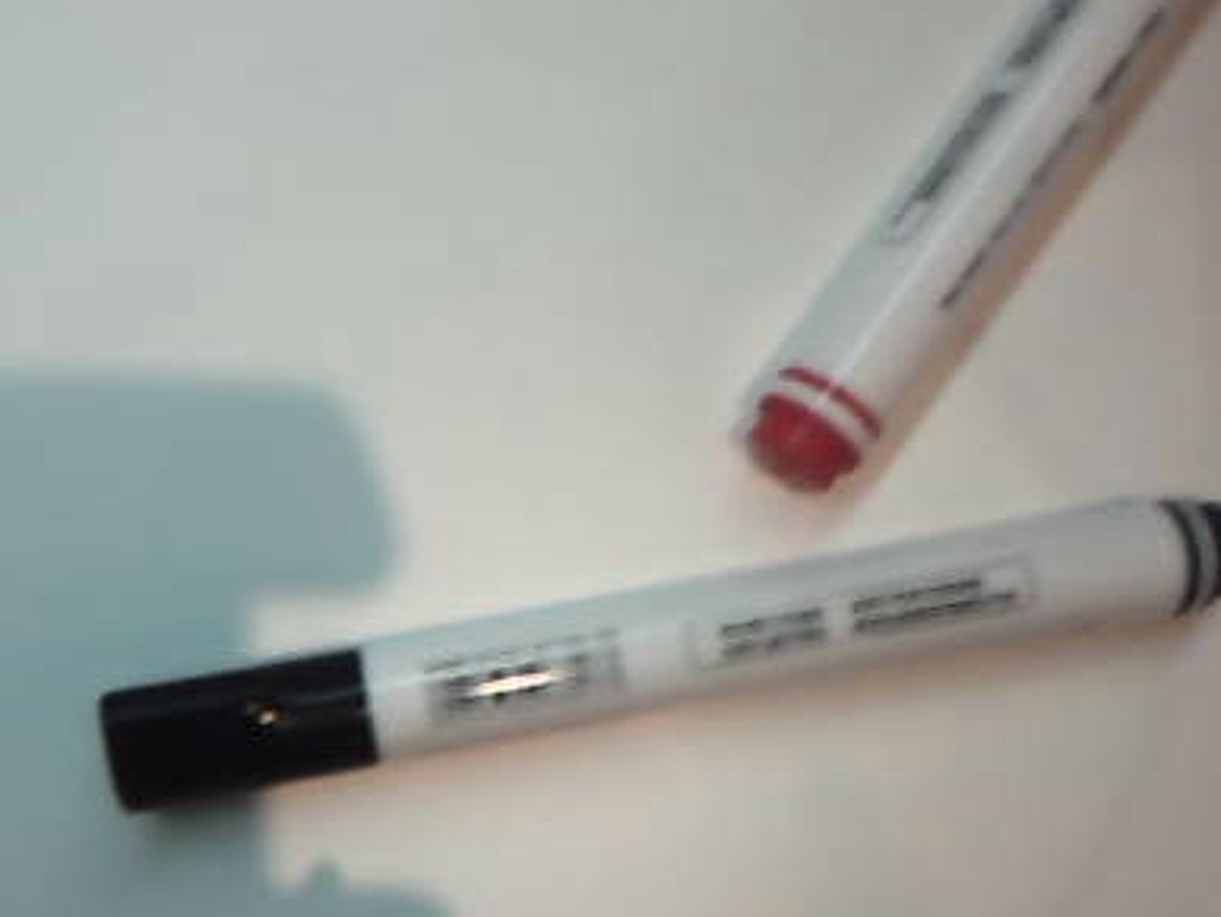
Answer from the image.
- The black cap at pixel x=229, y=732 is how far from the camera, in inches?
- around 7 in
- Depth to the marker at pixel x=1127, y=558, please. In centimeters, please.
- around 18 cm
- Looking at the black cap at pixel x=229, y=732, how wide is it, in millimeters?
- around 14 mm
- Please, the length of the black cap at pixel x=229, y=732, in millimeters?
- around 30 mm
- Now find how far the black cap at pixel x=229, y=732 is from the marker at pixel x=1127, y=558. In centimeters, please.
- around 11 cm
